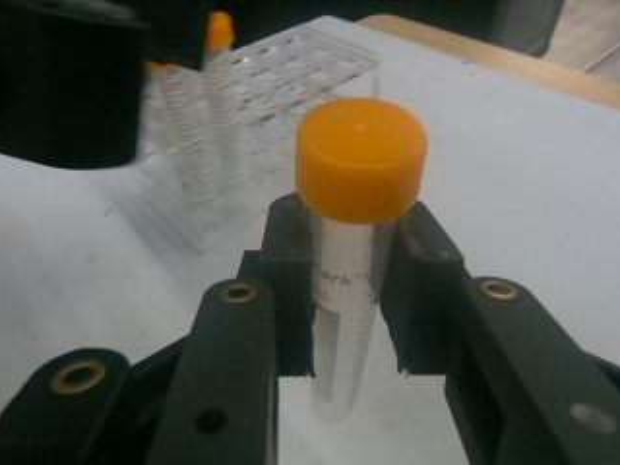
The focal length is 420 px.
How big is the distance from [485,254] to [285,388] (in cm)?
13.9

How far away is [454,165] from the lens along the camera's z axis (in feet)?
1.009

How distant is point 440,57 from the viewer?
1.422ft

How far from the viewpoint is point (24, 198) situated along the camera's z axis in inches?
11.76

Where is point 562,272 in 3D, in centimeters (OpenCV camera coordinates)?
(14.3, 2.3, 23.6)

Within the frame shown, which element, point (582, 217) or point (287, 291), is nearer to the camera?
point (287, 291)

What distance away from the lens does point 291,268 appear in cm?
6.6

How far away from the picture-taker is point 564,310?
8.60 inches

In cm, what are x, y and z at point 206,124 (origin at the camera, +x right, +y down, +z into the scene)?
(-5.5, -5.7, 22.5)

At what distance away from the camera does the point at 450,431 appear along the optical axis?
0.180 metres

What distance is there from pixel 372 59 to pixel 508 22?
1427 millimetres

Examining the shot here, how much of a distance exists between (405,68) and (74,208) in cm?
32.3

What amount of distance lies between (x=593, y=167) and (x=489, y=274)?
13.9 cm

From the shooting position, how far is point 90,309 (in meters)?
0.232

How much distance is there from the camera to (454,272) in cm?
7.4

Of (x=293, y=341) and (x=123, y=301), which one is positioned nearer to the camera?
(x=293, y=341)

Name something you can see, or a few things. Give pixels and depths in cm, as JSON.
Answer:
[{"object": "orange-capped tube", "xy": [351, 243], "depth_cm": 6.6}]
